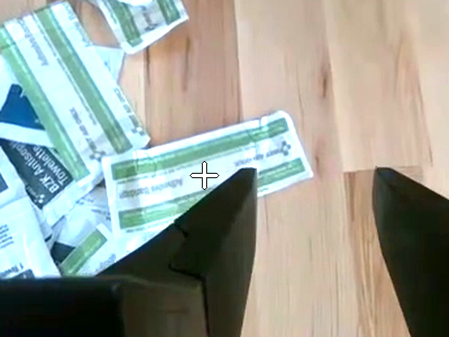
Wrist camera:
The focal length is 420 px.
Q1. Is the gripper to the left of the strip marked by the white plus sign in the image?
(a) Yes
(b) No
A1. (b)

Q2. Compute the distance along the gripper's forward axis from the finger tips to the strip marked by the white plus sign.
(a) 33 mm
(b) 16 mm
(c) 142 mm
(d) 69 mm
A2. (d)

